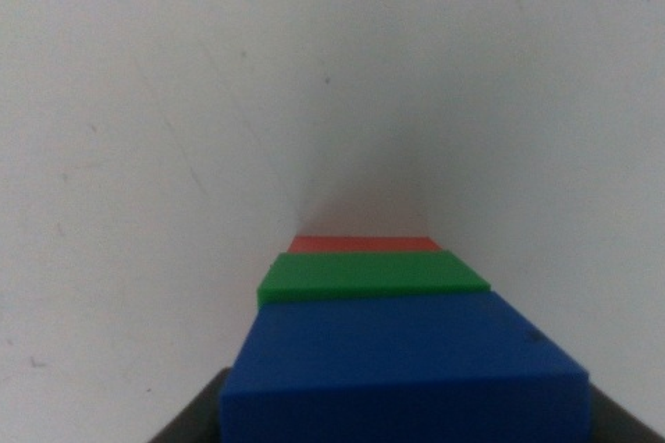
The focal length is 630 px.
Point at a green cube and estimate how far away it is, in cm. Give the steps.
Location: (369, 276)
Opposite edges: (263, 280), (467, 267)
Span in pixels = √((467 - 263)² + (280 - 267)²) = 204 px
Real span ≈ 6.0 cm
Depth = focal length · real span / span in pixels = 630 · 6.0 / 204 = 18.5 cm
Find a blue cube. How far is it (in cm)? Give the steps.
Location: (404, 404)
Opposite edges: (220, 397), (587, 397)
Span in pixels = 587 - 220 = 367 px
Real span ≈ 5.7 cm
Depth = focal length · real span / span in pixels = 630 · 5.7 / 367 = 9.8 cm
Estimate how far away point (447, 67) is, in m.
0.226
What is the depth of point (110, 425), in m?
0.237
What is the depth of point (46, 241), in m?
0.225
